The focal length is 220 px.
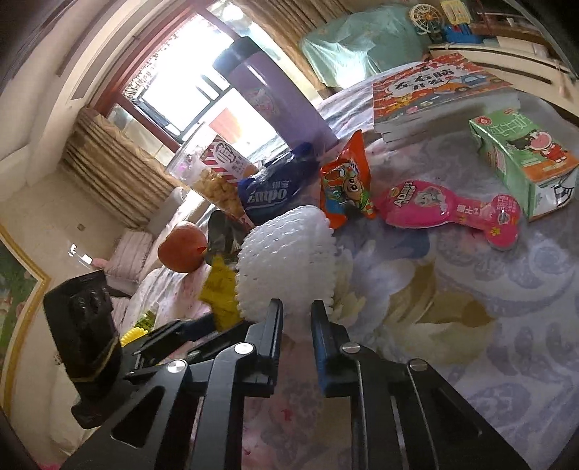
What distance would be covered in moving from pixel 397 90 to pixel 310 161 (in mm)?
146

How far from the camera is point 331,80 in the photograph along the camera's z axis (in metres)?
1.57

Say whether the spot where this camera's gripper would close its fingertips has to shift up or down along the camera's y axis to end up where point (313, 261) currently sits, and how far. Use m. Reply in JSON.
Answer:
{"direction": "up", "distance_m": 0.029}

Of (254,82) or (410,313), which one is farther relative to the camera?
(254,82)

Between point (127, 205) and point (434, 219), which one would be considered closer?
point (434, 219)

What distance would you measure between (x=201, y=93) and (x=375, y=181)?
3.56m

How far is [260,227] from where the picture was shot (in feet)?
0.49

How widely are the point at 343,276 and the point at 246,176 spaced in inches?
9.46

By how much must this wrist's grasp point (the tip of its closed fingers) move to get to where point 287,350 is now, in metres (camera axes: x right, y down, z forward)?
(-0.005, 0.032, 0.009)

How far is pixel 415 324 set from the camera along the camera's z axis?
0.09 m

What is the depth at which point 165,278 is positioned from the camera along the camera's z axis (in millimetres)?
459

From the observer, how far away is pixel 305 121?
247 mm

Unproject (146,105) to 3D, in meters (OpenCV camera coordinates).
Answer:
(-2.240, -2.175, 2.312)

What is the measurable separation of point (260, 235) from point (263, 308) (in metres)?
0.04

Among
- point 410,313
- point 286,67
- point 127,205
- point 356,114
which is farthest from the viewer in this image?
point 127,205

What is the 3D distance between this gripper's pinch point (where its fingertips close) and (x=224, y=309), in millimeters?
64

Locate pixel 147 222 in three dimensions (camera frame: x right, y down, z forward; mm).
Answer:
(-1635, -279, 2089)

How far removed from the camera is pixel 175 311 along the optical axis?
1.019 ft

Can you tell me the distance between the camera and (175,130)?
276.4cm

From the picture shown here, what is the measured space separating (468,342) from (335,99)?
0.48 metres

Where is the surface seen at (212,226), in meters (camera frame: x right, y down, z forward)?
(-0.082, -0.021, 0.213)

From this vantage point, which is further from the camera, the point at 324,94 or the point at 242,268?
the point at 324,94

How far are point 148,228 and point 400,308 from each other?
2600 millimetres

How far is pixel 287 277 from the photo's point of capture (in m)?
0.12

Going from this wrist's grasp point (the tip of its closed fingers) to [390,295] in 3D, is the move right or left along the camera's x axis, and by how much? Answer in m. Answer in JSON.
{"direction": "right", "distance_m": 0.053}

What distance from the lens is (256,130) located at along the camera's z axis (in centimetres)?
311.6

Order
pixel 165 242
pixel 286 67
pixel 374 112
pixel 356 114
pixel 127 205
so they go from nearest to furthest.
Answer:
1. pixel 374 112
2. pixel 356 114
3. pixel 165 242
4. pixel 286 67
5. pixel 127 205
